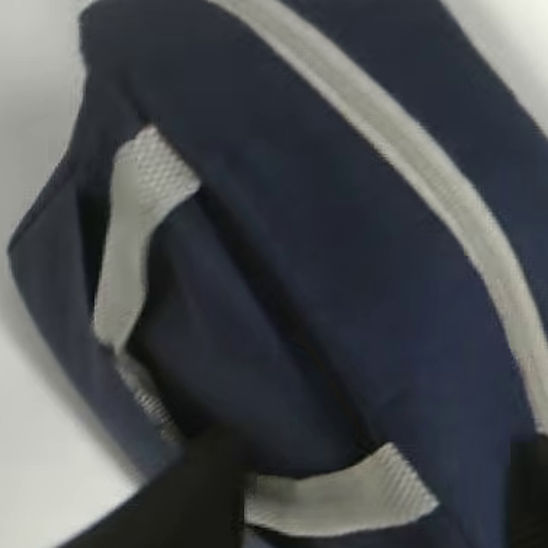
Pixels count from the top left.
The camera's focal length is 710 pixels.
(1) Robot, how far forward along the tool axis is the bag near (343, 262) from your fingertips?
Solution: About 7.3cm, forward only.
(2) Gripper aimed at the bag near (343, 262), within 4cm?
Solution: Yes.
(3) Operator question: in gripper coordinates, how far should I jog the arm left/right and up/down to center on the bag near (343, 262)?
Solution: Shift 1.0cm to the left and 2.3cm up.
